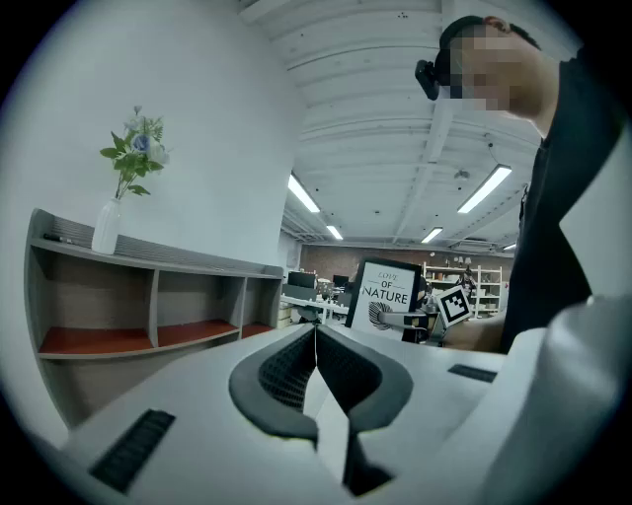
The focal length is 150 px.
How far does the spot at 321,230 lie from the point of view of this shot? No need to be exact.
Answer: ~15 feet
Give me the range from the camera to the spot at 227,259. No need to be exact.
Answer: ~2 feet
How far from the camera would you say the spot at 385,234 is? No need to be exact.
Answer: ~14 feet
